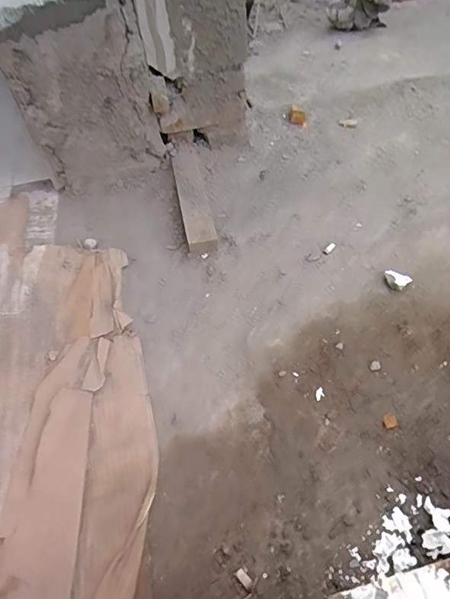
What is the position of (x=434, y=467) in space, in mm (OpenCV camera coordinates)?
(267, 215, 557)

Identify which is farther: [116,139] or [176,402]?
[116,139]

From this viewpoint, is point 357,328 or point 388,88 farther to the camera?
point 388,88

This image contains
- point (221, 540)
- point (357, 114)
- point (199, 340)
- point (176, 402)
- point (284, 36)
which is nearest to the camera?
point (221, 540)

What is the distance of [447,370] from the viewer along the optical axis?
64.0cm

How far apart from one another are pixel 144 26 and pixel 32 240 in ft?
1.477

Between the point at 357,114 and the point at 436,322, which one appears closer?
the point at 436,322

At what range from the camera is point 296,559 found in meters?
0.495

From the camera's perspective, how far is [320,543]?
50.2cm

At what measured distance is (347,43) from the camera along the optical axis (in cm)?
129.6

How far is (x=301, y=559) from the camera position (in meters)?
0.495

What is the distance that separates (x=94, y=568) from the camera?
20.26 inches

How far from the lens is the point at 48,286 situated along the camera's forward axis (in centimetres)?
82.3

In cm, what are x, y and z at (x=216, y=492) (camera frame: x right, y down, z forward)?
(-1.0, 24.6, 56.4)

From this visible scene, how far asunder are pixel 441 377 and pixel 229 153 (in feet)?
2.193

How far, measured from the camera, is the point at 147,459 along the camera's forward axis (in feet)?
1.973

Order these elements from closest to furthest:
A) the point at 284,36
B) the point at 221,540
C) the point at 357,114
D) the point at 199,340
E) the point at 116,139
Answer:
the point at 221,540 → the point at 199,340 → the point at 116,139 → the point at 357,114 → the point at 284,36

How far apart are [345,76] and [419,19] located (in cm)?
44.5

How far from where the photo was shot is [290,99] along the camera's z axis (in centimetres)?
113.5

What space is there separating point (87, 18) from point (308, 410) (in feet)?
2.316

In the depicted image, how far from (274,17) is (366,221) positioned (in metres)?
0.970

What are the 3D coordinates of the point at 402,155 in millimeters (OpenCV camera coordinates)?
(393, -317, 988)

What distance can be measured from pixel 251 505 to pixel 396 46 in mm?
1289
